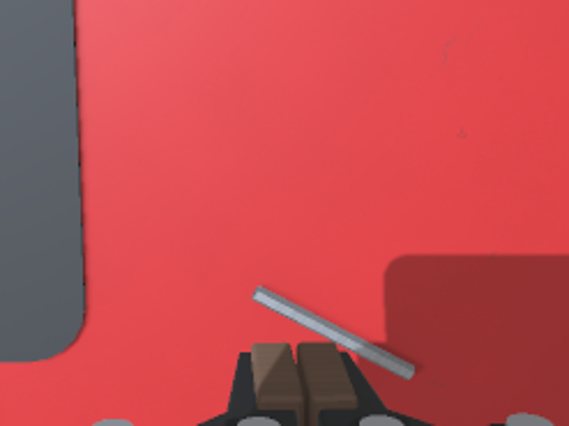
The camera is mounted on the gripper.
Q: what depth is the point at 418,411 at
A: The depth is 216 millimetres.
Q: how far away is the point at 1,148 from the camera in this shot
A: Close to 188 millimetres.
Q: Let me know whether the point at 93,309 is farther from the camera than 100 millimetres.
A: yes
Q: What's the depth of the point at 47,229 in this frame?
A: I'd say 193 millimetres.
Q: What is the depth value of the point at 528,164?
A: Approximately 203 millimetres.
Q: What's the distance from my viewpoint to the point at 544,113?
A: Roughly 200 millimetres from the viewpoint.
